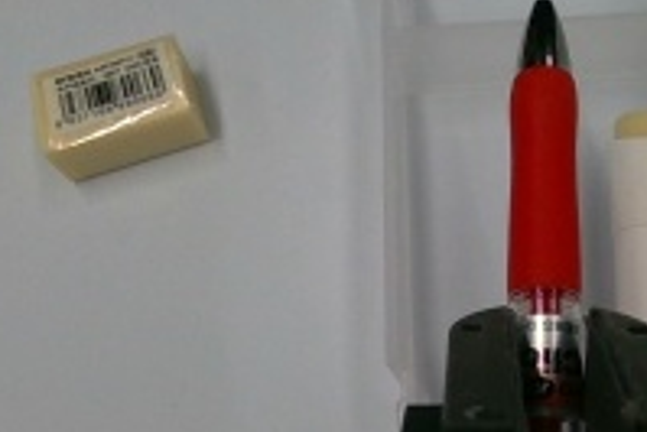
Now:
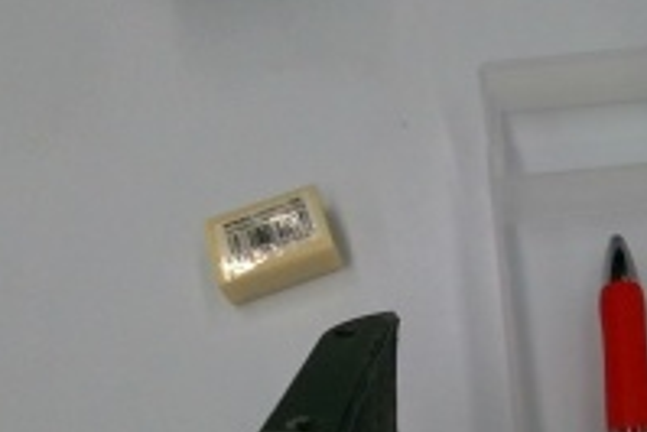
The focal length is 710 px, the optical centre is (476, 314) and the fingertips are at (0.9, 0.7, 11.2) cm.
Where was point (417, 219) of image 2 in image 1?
[304, 85]
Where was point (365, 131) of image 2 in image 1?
out of view
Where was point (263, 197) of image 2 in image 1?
[107, 48]
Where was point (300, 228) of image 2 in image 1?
[151, 87]
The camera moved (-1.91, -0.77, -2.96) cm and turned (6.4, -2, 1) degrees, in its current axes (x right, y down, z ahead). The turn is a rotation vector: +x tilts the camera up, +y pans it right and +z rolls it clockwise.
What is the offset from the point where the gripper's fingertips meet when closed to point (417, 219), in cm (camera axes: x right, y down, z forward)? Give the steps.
Match in image 1: (304, 85)
Lens distortion: small
Corrected for the turn = (304, 85) rotated by (-6.4, 2, -1) degrees = (331, 174)
Shift in x = 331 − 417 = -86 px
Pixels from centre = 331 − 476 = -145 px
Depth = (focal length × move right − pixels from centre × move ahead) ÷ shift = (710 × (-1.91) − (-145) × (-2.96)) ÷ (-86) = (-1356.1 − 429.2) ÷ (-86) = -1785.3 ÷ (-86) = 20.8 cm
Right of the camera = (x − centre x) × depth ÷ focal length = (417 − 476) × 20.8 ÷ 710 = -1.7 cm
Down from the camera = (y − centre y) × depth ÷ focal length = (219 − 314) × 20.8 ÷ 710 = -2.8 cm
Offset = (right, down, depth) − fingertips = (-1.7, -2.8, 20.8) − (0.9, 0.7, 11.2) = (-2.6, -3.5, 9.6) cm
Between the fingers? no
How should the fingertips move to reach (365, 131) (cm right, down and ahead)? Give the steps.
Match in image 1: out of view, so can't triangulate
Estimated depth ≈ 22.1 cm
Right of the camera = (x − centre x) × depth ÷ focal length = (365 − 476) × 22.1 ÷ 710 = -3.5 cm
Down from the camera = (y − centre y) × depth ÷ focal length = (131 − 314) × 22.1 ÷ 710 = -5.7 cm
Offset = (right, down, depth) − fingertips = (-3.5, -5.7, 22.1) − (0.9, 0.7, 11.2) = (-4.4, -6.4, 10.9) cm
Between the fingers? no
